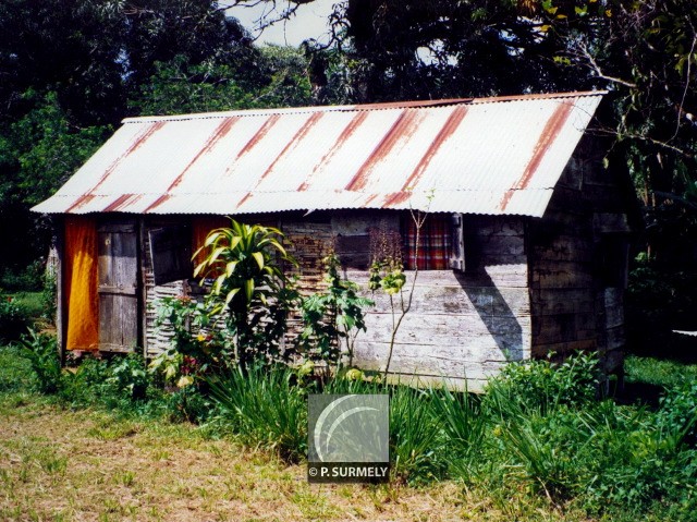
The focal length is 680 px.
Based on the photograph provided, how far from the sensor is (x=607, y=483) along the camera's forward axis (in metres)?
5.27

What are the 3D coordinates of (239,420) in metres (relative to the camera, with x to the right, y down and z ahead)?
(-1.12, 1.63, 6.97)

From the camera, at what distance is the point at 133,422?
7.89 metres

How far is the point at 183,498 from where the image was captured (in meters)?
5.64

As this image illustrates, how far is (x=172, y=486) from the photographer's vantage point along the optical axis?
5.88 m

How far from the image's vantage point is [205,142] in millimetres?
11344

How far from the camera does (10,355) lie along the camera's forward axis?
11805mm

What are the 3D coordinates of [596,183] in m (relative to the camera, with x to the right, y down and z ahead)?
(3.61, -1.13, 9.90)

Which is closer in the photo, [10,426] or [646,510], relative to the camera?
[646,510]

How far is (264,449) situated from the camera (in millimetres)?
6496

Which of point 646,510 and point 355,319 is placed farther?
point 355,319

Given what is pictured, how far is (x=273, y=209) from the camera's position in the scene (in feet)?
29.0

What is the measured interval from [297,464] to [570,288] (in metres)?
4.48

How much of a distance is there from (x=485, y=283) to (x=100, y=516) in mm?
4746

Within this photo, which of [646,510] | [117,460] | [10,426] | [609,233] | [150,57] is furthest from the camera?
[150,57]

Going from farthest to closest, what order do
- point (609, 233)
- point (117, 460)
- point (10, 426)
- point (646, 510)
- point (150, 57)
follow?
point (150, 57) > point (609, 233) > point (10, 426) > point (117, 460) > point (646, 510)

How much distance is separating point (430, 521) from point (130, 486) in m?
2.64

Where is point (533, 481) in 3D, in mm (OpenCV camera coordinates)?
(1466, 1747, 5391)

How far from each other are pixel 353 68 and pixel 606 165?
8337 mm

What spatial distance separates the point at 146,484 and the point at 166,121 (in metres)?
8.05

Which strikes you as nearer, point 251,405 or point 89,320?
point 251,405

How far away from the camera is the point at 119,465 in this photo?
643cm

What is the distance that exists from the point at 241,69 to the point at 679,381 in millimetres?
20454
